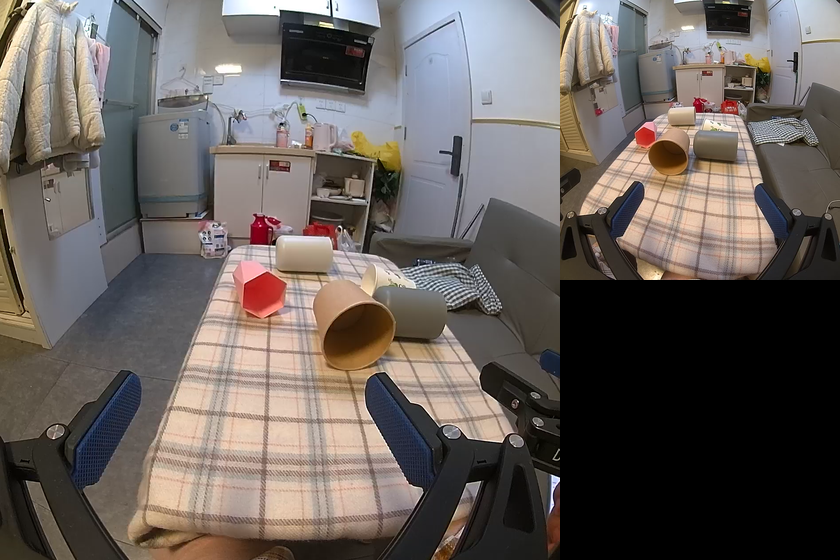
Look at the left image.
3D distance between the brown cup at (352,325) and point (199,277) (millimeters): 1418
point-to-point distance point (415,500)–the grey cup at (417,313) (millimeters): 237
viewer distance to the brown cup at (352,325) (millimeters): 366
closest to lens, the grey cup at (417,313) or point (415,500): point (415,500)
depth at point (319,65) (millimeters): 1748
